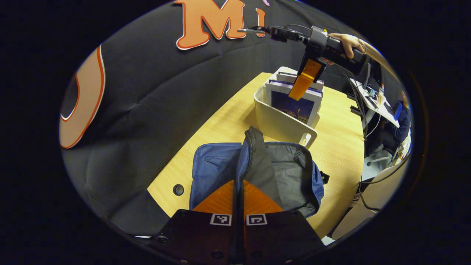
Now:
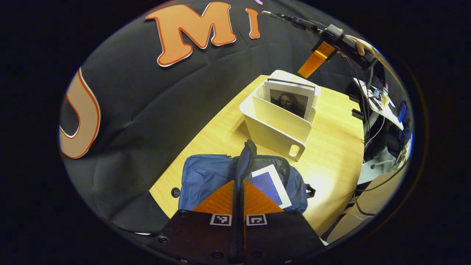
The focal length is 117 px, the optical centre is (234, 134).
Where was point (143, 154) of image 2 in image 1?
[144, 145]
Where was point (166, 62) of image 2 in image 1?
[184, 45]
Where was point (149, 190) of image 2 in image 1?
[147, 189]
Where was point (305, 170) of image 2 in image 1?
[315, 160]
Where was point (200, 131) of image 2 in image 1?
[204, 124]
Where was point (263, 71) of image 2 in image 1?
[264, 69]
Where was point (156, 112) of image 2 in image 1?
[164, 96]
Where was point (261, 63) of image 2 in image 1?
[263, 60]
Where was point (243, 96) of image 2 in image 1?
[247, 91]
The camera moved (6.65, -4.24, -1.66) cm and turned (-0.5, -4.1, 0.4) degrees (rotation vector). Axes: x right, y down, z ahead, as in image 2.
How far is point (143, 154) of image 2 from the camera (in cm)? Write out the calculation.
In image 1: (144, 145)
Lens distortion: too large to triangulate
Estimated depth ≈ 32.7 cm
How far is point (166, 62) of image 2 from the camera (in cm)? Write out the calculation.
In image 1: (184, 45)
Lens distortion: too large to triangulate
Estimated depth ≈ 22.0 cm
